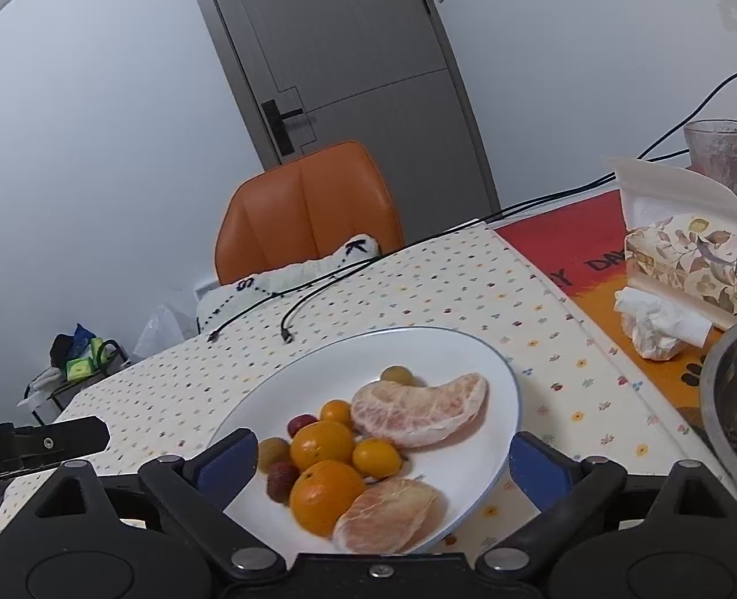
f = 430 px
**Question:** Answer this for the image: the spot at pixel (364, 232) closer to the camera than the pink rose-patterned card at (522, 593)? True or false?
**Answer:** I'd need a view that shows the pink rose-patterned card, and this one doesn't.

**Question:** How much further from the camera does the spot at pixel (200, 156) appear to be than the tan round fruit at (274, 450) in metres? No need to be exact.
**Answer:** The gap is 1.3 m.

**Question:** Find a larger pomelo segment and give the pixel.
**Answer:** (418, 410)

